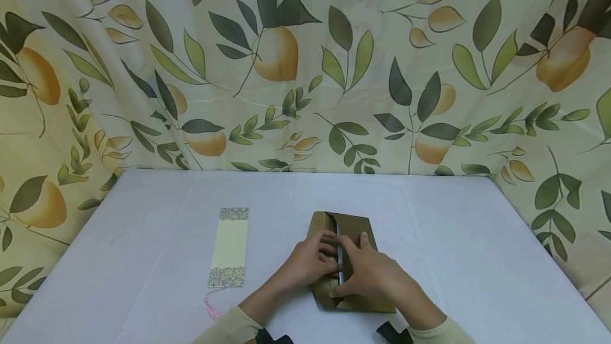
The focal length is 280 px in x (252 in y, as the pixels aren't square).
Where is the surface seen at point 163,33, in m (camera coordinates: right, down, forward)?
(-0.256, -0.276, 0.483)

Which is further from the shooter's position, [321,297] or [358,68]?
[358,68]

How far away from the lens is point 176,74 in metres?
0.547

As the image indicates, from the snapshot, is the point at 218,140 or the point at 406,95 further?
the point at 218,140

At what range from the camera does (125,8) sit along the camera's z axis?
0.482 metres

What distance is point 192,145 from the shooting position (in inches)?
27.20

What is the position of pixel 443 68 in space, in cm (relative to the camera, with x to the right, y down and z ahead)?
(26.5, -22.3, 57.2)

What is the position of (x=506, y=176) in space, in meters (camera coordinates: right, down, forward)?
(0.480, 0.011, 0.723)

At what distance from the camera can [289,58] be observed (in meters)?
0.542

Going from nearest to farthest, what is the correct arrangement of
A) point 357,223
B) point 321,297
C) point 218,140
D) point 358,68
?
point 321,297
point 358,68
point 357,223
point 218,140

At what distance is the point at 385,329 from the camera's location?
17.44 inches

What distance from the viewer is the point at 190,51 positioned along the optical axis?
1.677 ft

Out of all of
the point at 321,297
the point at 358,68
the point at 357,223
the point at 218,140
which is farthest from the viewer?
the point at 218,140

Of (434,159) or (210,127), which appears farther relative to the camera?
(434,159)

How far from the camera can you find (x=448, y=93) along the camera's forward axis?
612mm

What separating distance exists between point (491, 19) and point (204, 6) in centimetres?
48.5

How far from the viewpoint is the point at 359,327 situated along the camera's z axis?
47.7cm

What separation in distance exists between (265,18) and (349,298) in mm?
557

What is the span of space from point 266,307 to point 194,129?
46.2cm

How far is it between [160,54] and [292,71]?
256mm

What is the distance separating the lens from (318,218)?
60.2cm

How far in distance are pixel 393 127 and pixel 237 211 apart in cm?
42.3

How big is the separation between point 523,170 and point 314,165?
1.510ft
